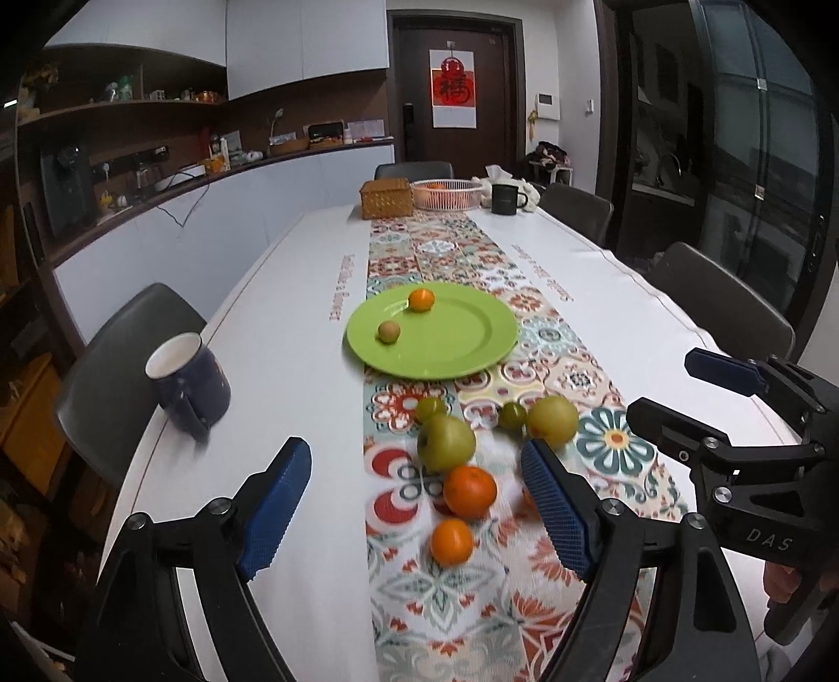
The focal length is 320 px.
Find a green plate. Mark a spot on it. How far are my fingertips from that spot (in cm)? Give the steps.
Where the fingertips would meet: at (415, 440), depth ~ 13.1 cm
Green plate: at (467, 330), depth ~ 41.7 cm
Forward = object depth - fingertip depth = 41.7 - 13.1 = 28.6 cm
Right of the fingertips ~ 6.8 cm
Down from the fingertips ~ -6.9 cm
Total distance = sqrt(forward**2 + right**2 + down**2) = sqrt(28.6**2 + 6.8**2 + (-6.9)**2) = 30.2 cm
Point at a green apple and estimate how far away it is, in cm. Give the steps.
Location: (447, 441)
Edges: (417, 443), (475, 443)
Span in pixels = 475 - 417 = 58 px
Actual span ~ 4.7 cm
Distance = focal length * actual span / span in pixels = 320 * 4.7 / 58 = 25.9 cm
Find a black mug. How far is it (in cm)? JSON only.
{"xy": [190, 382], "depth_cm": 26.8}
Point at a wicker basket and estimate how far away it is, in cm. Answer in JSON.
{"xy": [386, 197], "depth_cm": 87.6}
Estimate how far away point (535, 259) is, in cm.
62.1
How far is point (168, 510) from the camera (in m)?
0.219
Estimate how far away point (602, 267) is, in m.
0.599
